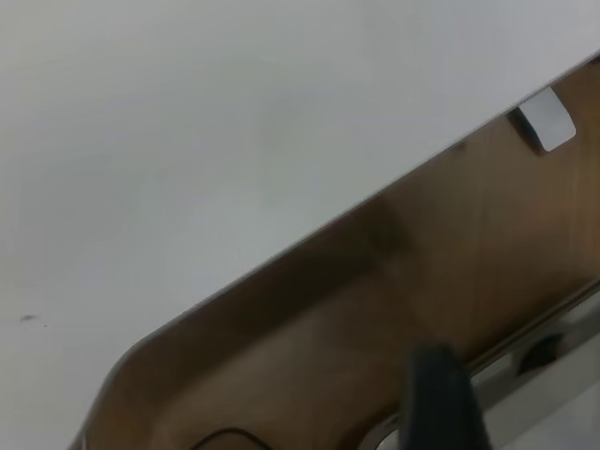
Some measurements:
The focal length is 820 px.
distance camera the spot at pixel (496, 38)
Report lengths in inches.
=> Around 15.9 inches.
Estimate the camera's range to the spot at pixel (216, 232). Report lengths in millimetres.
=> The spot at pixel (216, 232) sits about 361 millimetres away.
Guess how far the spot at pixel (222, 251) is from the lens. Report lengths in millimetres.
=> Around 360 millimetres.
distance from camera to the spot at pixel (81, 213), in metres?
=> Maybe 0.358 metres.
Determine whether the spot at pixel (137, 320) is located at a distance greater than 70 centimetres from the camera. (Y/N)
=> N
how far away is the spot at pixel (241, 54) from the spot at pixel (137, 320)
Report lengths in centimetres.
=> Approximately 13.4 centimetres.
